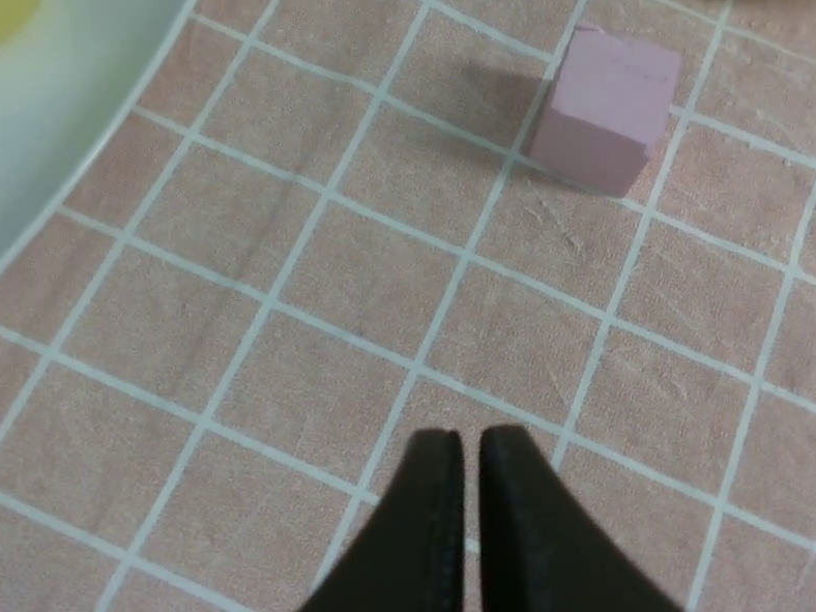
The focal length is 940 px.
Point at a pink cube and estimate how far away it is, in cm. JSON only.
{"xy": [612, 90], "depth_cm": 28.1}
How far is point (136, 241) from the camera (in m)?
0.286
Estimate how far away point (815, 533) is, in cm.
27.2
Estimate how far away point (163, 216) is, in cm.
29.0
